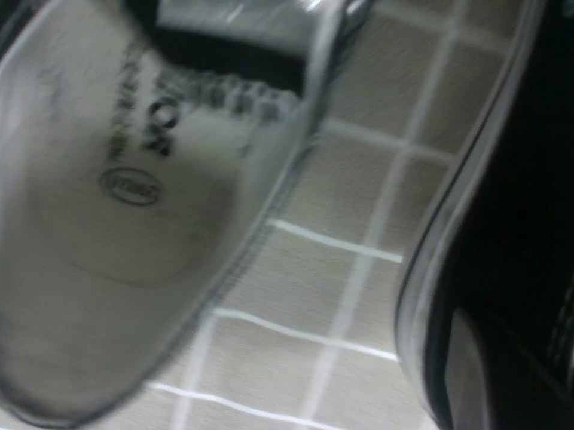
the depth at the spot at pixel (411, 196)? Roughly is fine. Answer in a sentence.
The camera is separated from the spot at pixel (411, 196) by 19 cm.
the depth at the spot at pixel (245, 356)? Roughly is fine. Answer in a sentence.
The camera is separated from the spot at pixel (245, 356) by 21 cm.
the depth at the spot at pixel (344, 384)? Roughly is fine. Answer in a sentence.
The camera is separated from the spot at pixel (344, 384) by 22 cm.
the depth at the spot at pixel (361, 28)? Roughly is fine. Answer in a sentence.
The camera is separated from the spot at pixel (361, 28) by 17 cm.
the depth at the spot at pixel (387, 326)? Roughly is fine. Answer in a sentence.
The camera is separated from the spot at pixel (387, 326) by 21 cm.
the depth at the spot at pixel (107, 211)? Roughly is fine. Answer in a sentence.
The camera is separated from the spot at pixel (107, 211) by 18 cm.
